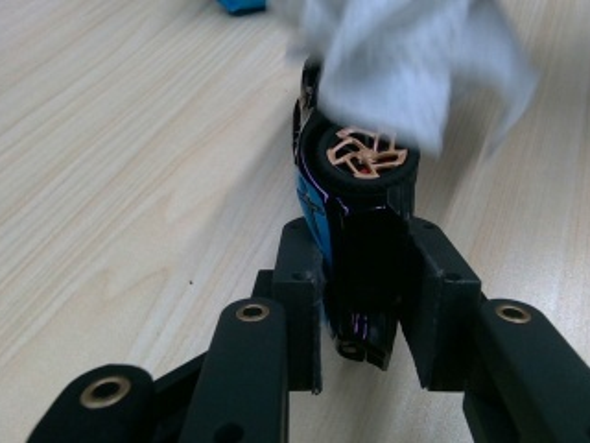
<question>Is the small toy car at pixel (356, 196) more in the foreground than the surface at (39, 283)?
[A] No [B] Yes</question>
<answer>B</answer>
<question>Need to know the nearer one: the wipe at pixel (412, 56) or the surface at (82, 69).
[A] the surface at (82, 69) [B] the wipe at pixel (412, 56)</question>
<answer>B</answer>
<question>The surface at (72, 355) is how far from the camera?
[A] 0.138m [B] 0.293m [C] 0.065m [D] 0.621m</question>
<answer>A</answer>
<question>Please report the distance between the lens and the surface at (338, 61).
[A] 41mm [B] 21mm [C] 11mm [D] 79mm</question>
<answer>D</answer>
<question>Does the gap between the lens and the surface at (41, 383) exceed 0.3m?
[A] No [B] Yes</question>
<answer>A</answer>
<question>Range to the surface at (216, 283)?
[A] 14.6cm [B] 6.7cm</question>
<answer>A</answer>
